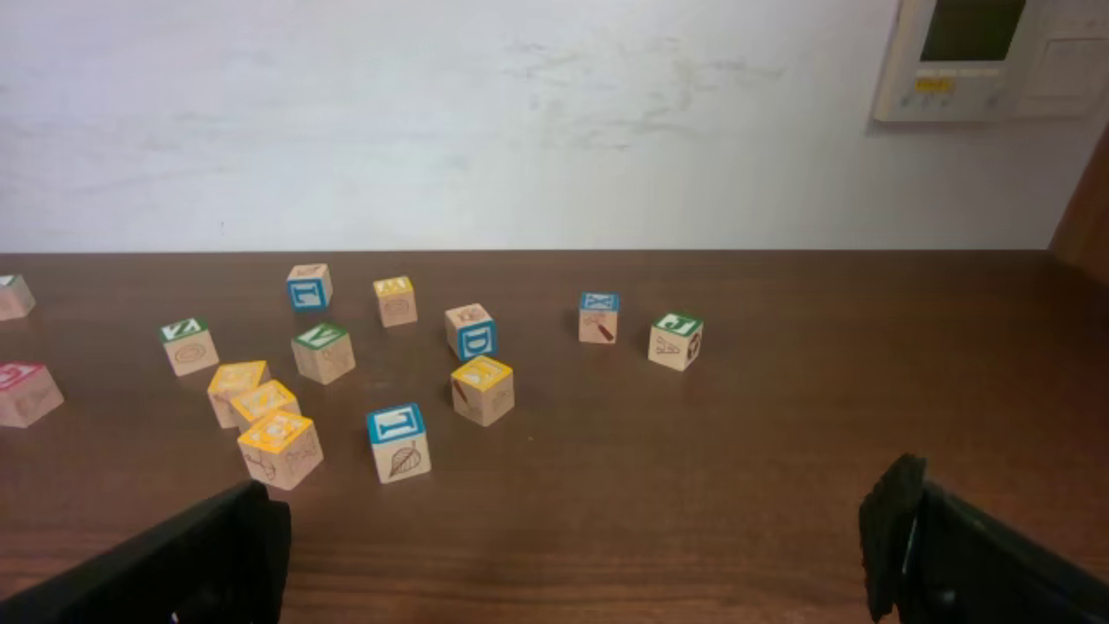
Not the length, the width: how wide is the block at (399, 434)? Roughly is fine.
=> 3 centimetres.
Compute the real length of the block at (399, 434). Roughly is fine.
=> 4 centimetres.
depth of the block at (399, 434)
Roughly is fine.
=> 32 centimetres.
